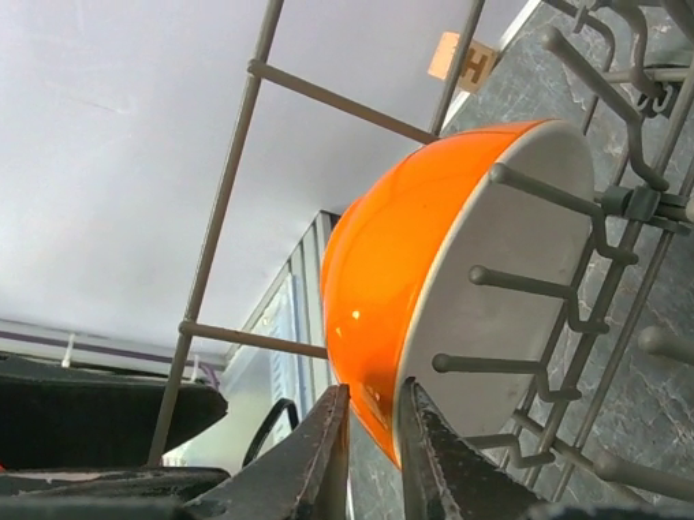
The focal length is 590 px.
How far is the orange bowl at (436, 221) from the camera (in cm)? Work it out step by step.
Physical size ≈ 8.9 cm
Edges: (376, 439), (507, 124)
Size in pixels = √((507 - 376)² + (439 - 124)²) = 341 px
Depth = focal length · physical size / size in pixels = 590 · 8.9 / 341 = 15.4 cm
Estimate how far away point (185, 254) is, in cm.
59.3
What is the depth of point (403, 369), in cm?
14.1
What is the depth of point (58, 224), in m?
0.534
